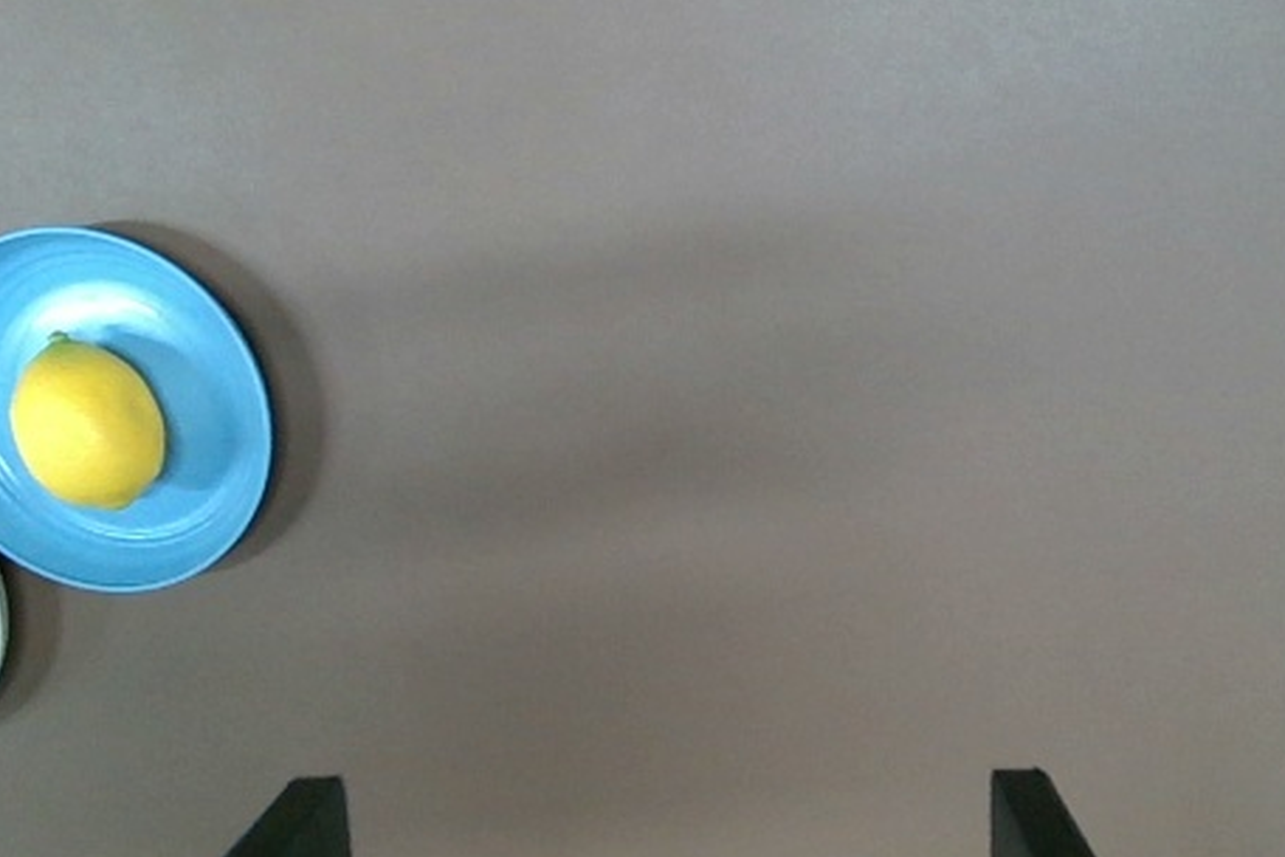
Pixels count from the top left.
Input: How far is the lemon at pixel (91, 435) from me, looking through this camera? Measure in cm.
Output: 52.8cm.
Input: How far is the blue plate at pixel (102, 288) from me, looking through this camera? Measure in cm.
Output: 56.1cm.
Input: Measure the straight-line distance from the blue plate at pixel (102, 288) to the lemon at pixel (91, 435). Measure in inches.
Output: 3.3in.
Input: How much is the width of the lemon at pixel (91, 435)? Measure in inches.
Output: 3.1in.
